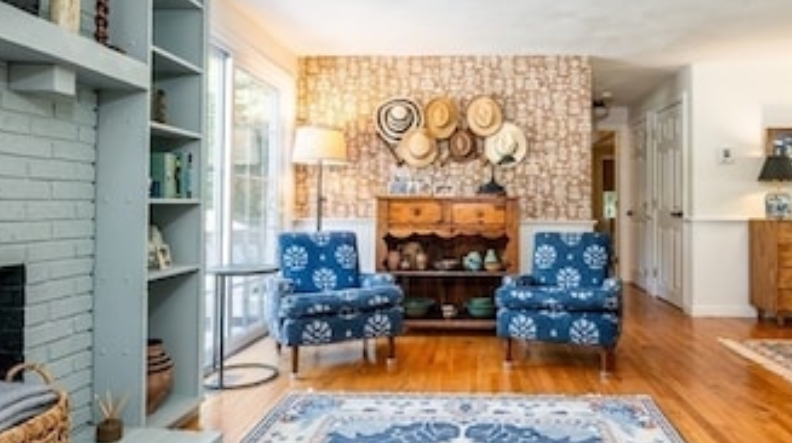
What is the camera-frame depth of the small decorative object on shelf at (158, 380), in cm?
240.5
